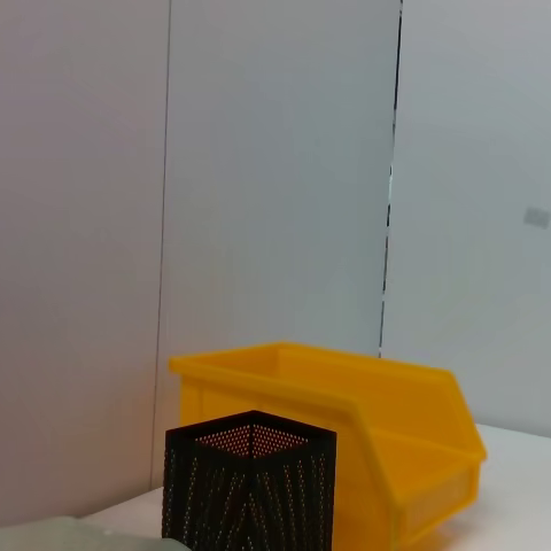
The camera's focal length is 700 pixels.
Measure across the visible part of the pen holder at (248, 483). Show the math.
Real span ≈ 9.6 cm
Edge pixels: (164, 479), (334, 484)
Apparent span = √((334 − 164)² + (484 − 479)²) = 170 px
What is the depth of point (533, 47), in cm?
85.8
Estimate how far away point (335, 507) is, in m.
0.47
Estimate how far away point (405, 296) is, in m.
0.94
